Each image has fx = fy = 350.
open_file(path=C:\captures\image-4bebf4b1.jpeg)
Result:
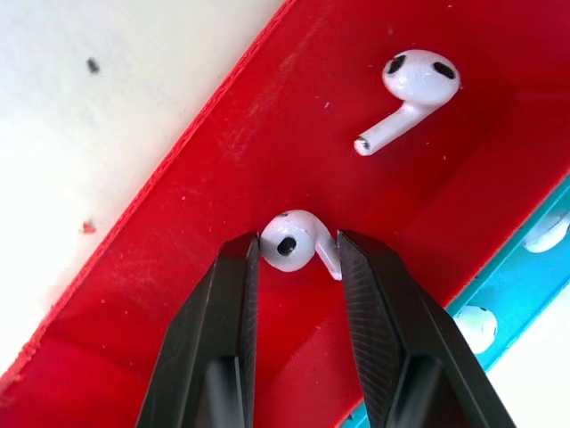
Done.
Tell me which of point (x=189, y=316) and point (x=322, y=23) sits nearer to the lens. Point (x=189, y=316)
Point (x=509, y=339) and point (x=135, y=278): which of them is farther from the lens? Point (x=509, y=339)
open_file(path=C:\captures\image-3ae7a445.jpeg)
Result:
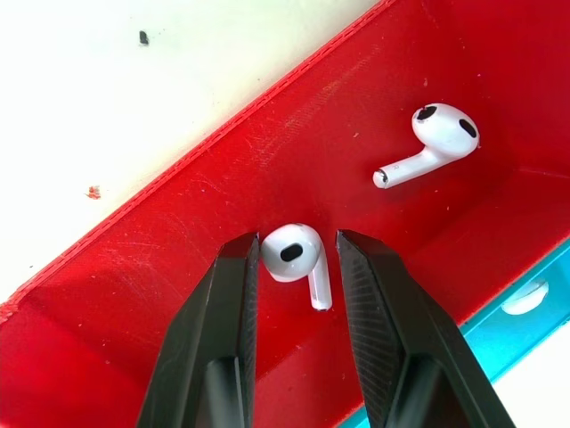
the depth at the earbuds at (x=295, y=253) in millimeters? 102mm
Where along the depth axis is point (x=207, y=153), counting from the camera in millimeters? 101mm
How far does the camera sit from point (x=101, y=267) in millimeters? 102mm
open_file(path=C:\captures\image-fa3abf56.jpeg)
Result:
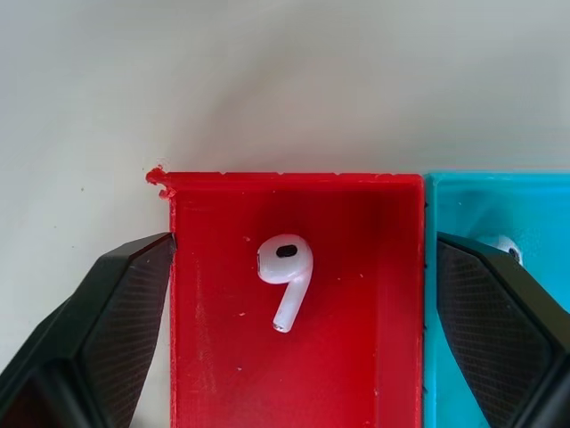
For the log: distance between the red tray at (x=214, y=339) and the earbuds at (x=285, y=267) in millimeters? 39mm
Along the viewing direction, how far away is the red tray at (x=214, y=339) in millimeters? 119mm
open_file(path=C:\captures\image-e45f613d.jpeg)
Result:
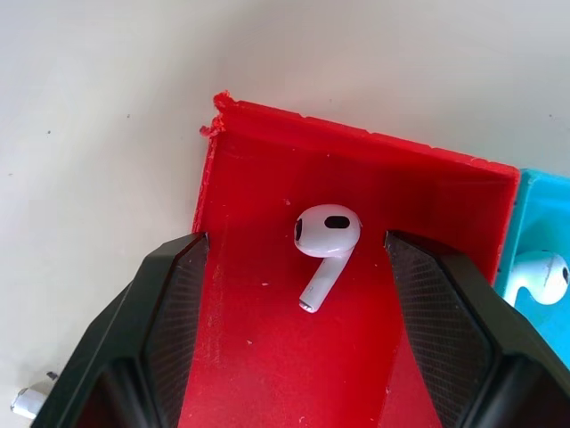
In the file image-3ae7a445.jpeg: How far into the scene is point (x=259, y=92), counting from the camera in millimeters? 100mm
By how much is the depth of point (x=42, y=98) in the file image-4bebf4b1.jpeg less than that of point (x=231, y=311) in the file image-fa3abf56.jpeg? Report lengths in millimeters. 31mm
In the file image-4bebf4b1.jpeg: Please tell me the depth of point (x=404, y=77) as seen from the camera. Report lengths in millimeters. 92mm
